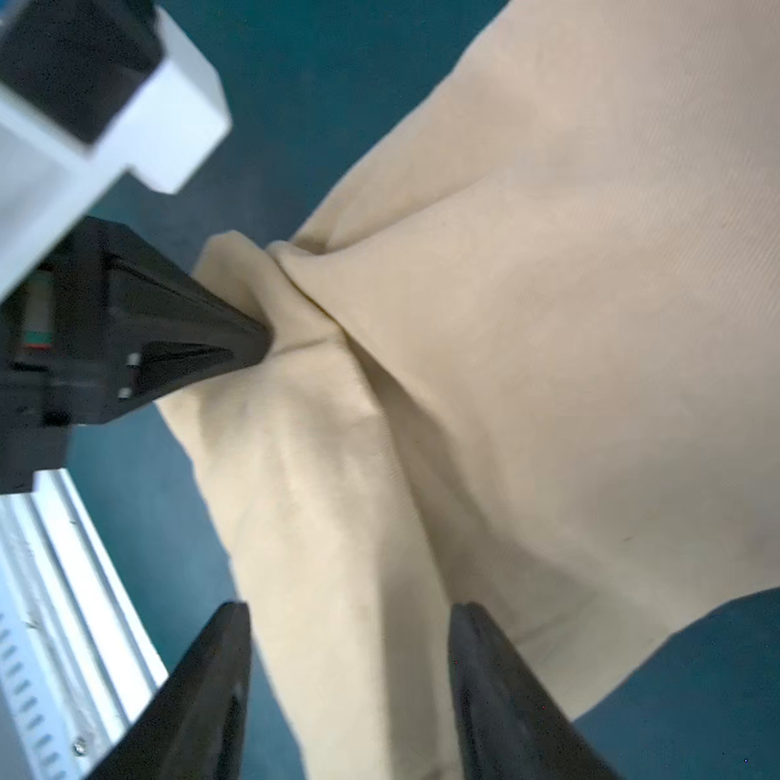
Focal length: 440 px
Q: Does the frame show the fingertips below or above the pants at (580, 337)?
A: below
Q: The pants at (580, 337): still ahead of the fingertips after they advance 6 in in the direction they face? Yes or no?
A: no
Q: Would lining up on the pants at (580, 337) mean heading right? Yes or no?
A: yes
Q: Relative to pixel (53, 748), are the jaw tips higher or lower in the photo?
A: higher
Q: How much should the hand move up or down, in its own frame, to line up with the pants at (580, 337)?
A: 1.2 in up
